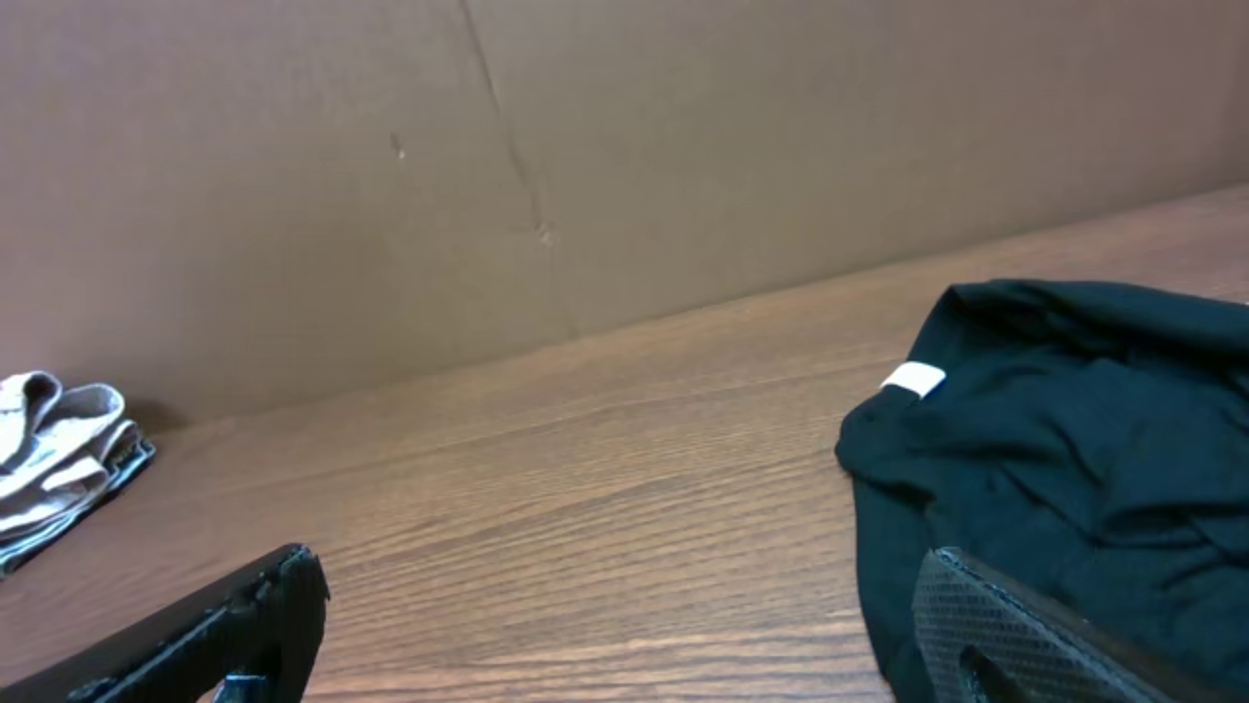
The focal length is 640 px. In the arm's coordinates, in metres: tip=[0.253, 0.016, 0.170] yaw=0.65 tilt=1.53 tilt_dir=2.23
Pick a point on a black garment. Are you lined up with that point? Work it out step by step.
Black garment: pixel (1060, 465)
Spot straight below the gripper: below the picture
Error right in the picture ≈ 0.167 m
Error up in the picture ≈ 0.167 m
Picture right, in the arm's axes = (cos(yaw), sin(yaw)) = (cos(0.65), sin(0.65)) = (0.796, 0.605)
Picture up, in the arm's axes = (-sin(yaw), cos(yaw)) = (-0.605, 0.796)
Move = error right × picture right + error up × picture up = 0.167 × (0.796, 0.605) + 0.167 × (-0.605, 0.796) = (0.032, 0.234) m
Target = tip + move = (0.253, 0.016) + (0.032, 0.234) = (0.285, 0.250) m
Distance to move = √(0.032² + 0.234²) = 0.236 m
Lined up (within 0.02 m)? 0.236 ≥ 0.02, so no
